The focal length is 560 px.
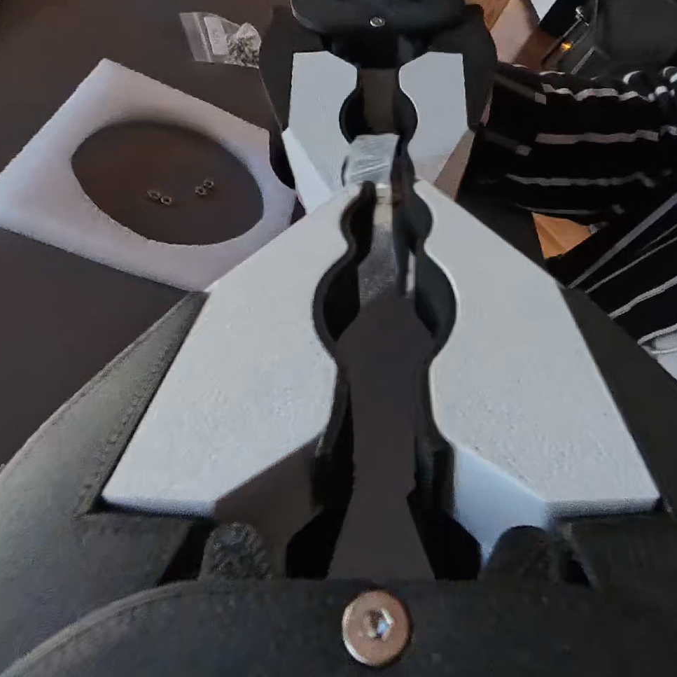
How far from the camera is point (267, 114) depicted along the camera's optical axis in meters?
0.342

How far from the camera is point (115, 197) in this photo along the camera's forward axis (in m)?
0.260

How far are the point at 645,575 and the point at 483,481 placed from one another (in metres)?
0.019

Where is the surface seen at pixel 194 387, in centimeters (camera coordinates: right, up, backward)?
(-2.0, -0.6, -8.3)

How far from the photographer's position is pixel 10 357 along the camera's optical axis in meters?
0.208

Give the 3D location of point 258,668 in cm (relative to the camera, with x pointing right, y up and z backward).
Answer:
(-0.6, -2.7, -5.5)

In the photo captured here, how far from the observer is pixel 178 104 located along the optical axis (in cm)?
29.4

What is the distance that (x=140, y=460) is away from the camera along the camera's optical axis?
0.075 meters

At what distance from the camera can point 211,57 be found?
340mm

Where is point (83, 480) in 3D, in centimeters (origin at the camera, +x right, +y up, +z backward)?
(-3.0, -1.6, -7.4)

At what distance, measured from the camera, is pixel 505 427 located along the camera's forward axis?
0.074m

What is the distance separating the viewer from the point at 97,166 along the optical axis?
265 mm

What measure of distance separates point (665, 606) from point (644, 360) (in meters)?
0.034

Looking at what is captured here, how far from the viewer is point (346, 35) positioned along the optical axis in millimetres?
207
